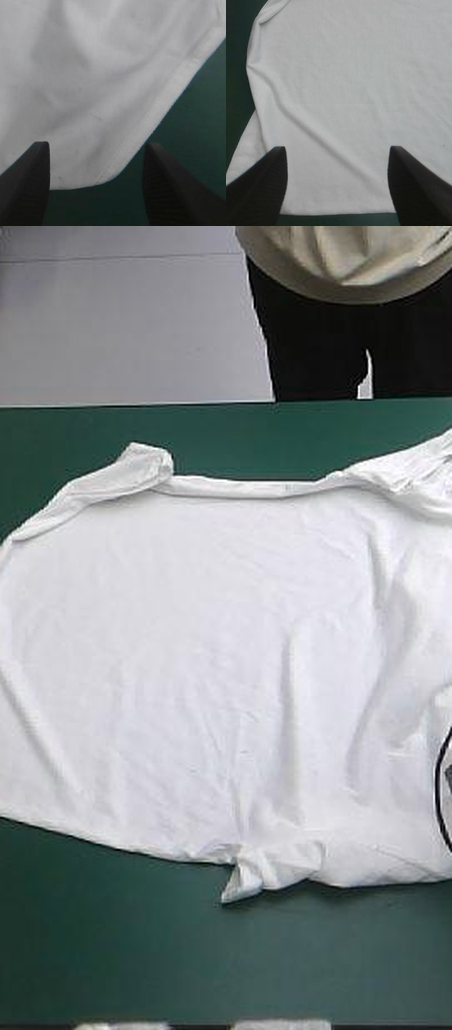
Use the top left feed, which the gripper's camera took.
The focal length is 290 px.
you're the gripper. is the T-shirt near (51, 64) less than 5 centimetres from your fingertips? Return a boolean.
False

